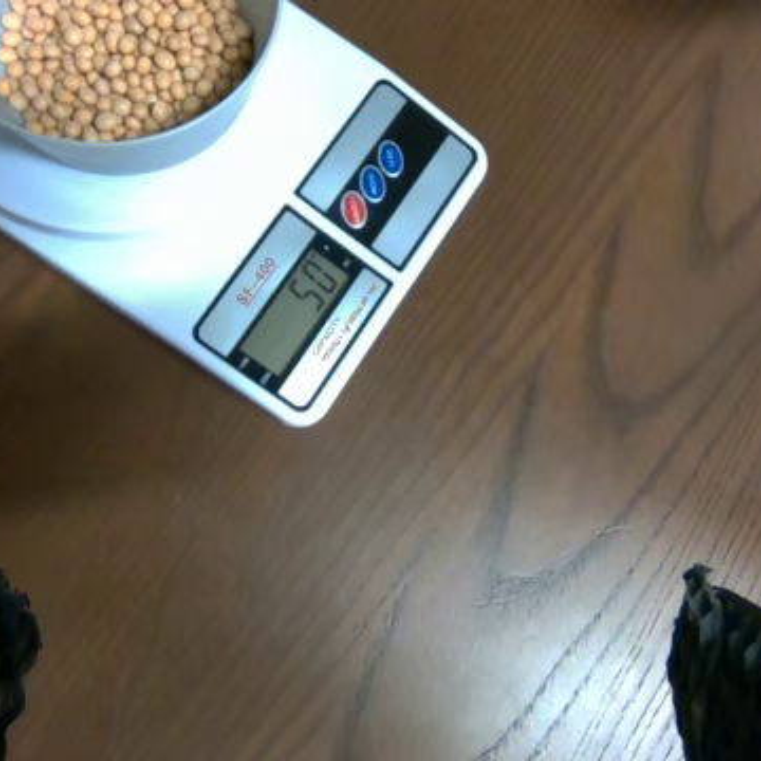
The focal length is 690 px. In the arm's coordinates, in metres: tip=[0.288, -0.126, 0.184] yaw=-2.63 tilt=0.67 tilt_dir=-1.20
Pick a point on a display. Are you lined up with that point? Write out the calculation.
Display: pixel (307, 301)
Going straight down, the gripper lands at: (300, 556)
Offset right in the picture ≈ -0.001 m
Offset up in the picture ≈ 0.102 m
Picture right, in the arm's axes = (cos(yaw), sin(yaw)) = (cos(-2.63), sin(-2.63)) = (-0.872, -0.490)
Picture up, in the arm's axes = (-sin(yaw), cos(yaw)) = (0.490, -0.872)
Move = offset right × picture right + offset up × picture up = -0.001 × (-0.872, -0.490) + 0.102 × (0.490, -0.872) = (0.051, -0.088) m
Target = tip + move = (0.288, -0.126) + (0.051, -0.088) = (0.339, -0.214) m
Distance to move = √(0.051² + (-0.088)²) = 0.102 m
Lined up (within 0.02 m)? 0.102 ≥ 0.02, so no
